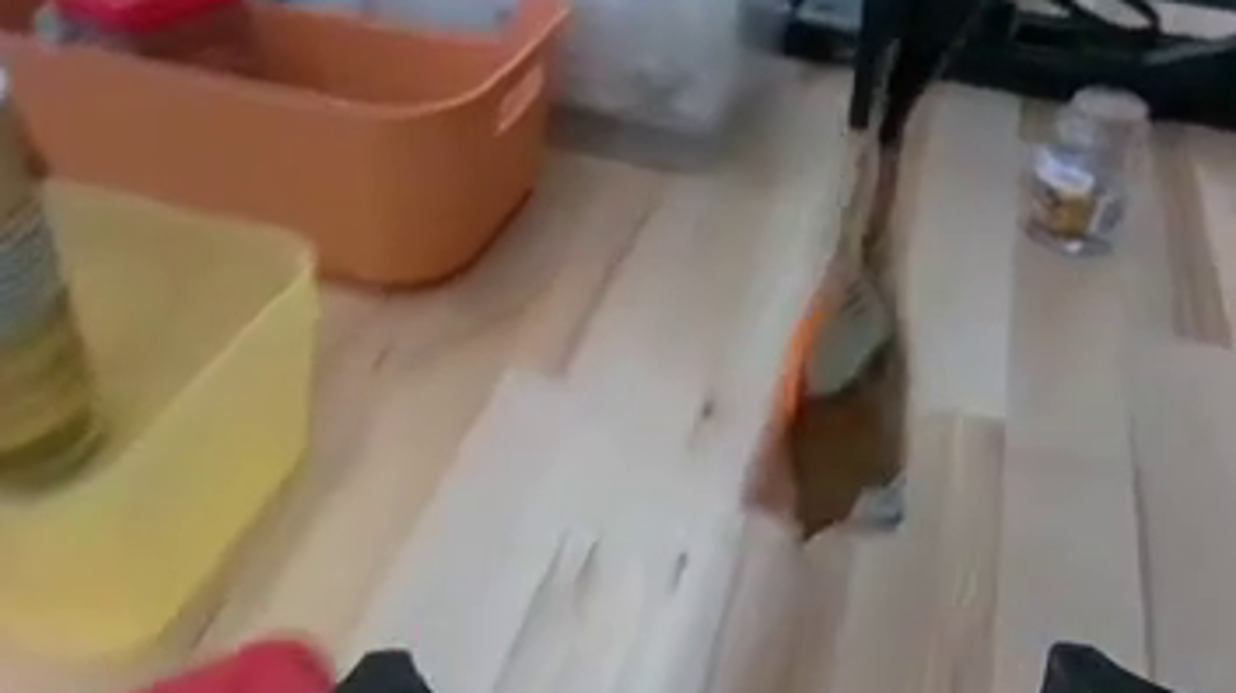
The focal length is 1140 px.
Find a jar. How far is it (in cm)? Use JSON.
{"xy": [1080, 166], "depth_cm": 47.8}
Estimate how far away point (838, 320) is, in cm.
27.7
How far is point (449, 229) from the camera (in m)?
0.432
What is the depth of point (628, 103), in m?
0.526
